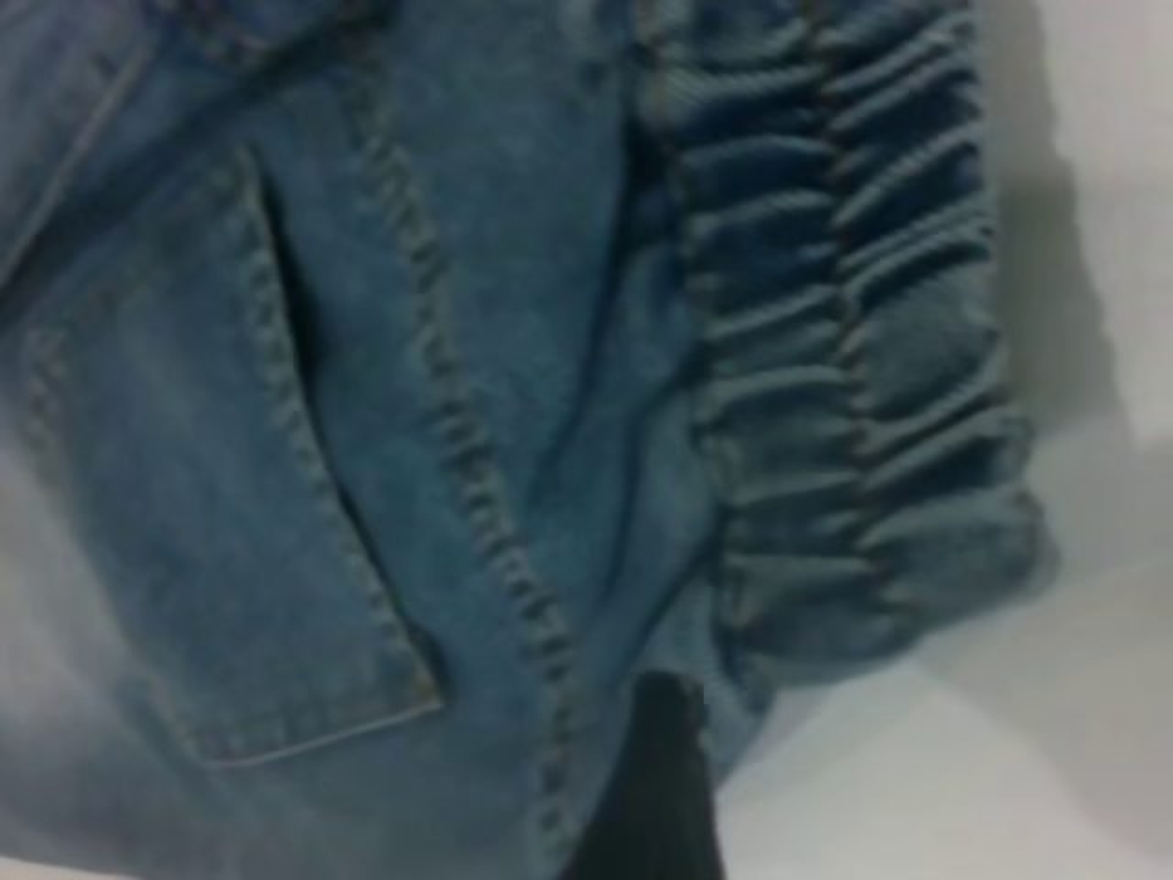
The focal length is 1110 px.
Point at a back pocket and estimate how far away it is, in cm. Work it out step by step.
Pixel: (180, 457)
Edge pixels: (126, 256), (300, 749)
Span in pixels = sqrt((300 - 126)^2 + (749 - 256)^2) = 523 px
Actual span: about 11.8 cm
Distance from the camera = focal length * actual span / span in pixels = 1110 * 11.8 / 523 = 25.0 cm
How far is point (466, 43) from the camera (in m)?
0.17
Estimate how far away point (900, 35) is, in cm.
13.3
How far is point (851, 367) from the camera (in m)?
0.14
